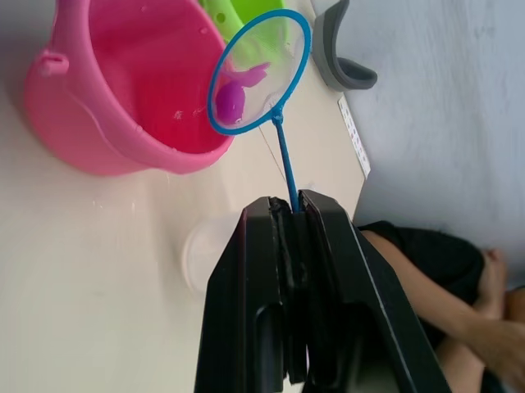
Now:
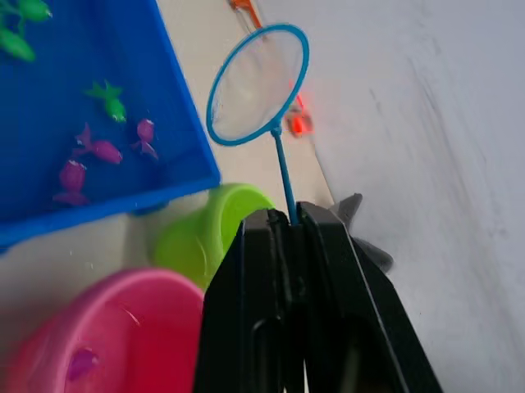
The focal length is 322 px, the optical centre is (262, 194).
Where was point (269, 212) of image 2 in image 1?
on the gripper
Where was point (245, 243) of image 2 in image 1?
on the gripper
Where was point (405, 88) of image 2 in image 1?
out of view
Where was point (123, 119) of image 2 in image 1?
out of view
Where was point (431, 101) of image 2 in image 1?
out of view
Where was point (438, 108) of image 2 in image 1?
out of view
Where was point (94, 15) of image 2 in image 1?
out of view
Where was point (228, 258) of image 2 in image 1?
on the gripper
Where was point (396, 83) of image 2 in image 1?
out of view
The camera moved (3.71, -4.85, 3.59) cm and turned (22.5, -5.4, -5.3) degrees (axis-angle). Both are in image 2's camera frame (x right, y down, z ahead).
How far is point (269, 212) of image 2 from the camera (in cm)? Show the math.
Same point in image 1: it moves with the camera, so can't triangulate
Estimated depth ≈ 8.8 cm
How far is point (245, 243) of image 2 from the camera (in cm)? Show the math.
Same point in image 1: it moves with the camera, so can't triangulate
Estimated depth ≈ 7.0 cm
